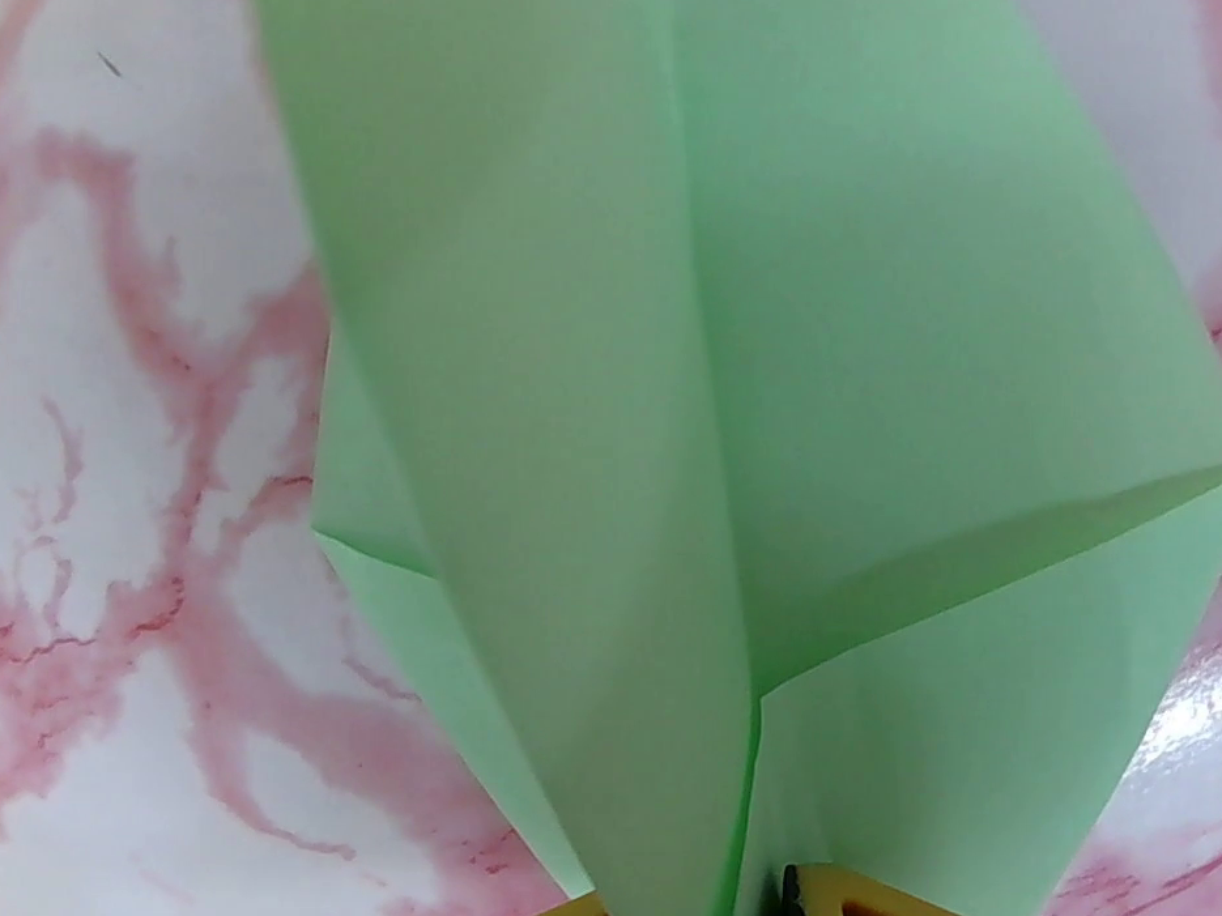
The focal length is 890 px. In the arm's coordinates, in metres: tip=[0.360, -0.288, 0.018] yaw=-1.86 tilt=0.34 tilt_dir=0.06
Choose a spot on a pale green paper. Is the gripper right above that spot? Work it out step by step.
Pale green paper: at (791, 447)
Where the gripper would land: (699, 818)
Offset right in the picture ≈ 0.010 m
Offset up in the picture ≈ 0.048 m
Picture right, in the arm's axes = (cos(yaw), sin(yaw)) = (cos(-1.86), sin(-1.86)) = (-0.285, -0.958)
Picture up, in the arm's axes = (-sin(yaw), cos(yaw)) = (0.958, -0.285)
Move = offset right · picture right + offset up · picture up = 0.010 · (-0.285, -0.958) + 0.048 · (0.958, -0.285) = (0.043, -0.023) m
Target = tip + move = (0.360, -0.288) + (0.043, -0.023) = (0.403, -0.311) m
Distance to move = √(0.043² + (-0.023)²) = 0.049 m
Lined up (within 0.02 m)? 0.049 ≥ 0.02, so no
